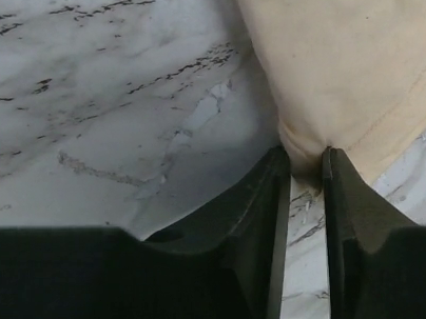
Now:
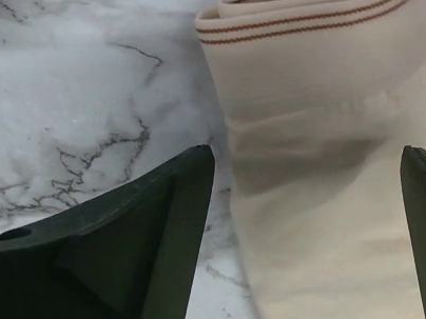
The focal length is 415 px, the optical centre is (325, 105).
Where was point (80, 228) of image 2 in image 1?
on the gripper
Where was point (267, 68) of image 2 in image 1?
out of view
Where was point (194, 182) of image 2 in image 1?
on the gripper
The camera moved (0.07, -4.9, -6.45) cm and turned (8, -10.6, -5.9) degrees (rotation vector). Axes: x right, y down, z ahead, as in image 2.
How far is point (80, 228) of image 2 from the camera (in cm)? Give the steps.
Same point in image 1: it moves with the camera, so can't triangulate
Estimated depth ≈ 7.6 cm
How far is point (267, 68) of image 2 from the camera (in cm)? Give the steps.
Same point in image 1: out of view, so can't triangulate
Estimated depth ≈ 14.3 cm
